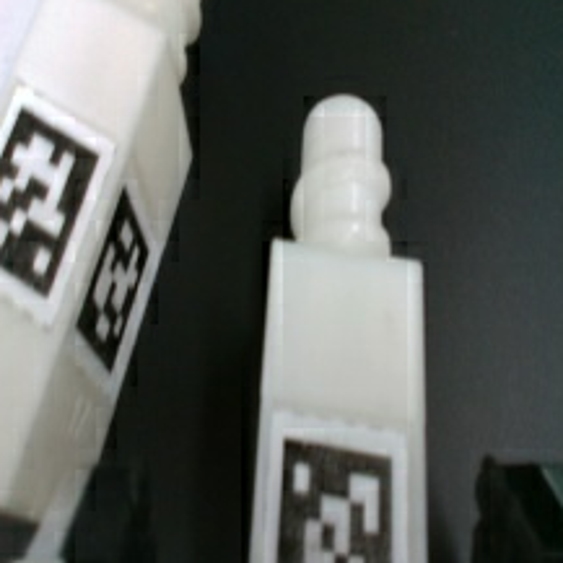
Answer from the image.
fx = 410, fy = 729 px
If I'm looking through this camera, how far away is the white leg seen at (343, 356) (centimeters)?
7.7 centimeters.
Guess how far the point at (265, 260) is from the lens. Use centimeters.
11.4 centimeters.
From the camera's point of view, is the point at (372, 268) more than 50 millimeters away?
Yes.
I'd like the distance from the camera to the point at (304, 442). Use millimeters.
73 millimeters.
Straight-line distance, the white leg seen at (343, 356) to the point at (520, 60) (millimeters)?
96 millimeters.
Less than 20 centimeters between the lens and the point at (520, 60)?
Yes.
